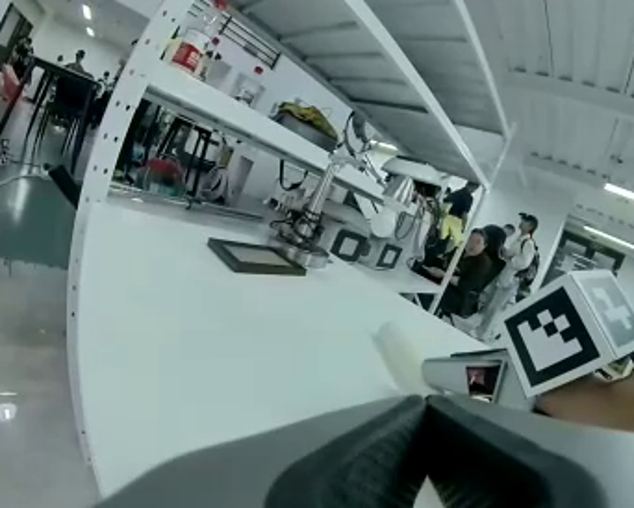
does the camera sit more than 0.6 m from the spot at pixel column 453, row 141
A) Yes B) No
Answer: A)
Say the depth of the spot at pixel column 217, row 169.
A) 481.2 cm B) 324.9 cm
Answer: B)
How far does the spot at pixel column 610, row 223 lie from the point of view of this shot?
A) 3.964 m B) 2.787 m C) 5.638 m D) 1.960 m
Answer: B)
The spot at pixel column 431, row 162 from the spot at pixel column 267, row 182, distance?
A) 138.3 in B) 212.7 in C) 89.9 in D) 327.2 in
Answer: A)
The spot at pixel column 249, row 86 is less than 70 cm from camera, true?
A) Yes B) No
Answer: B)
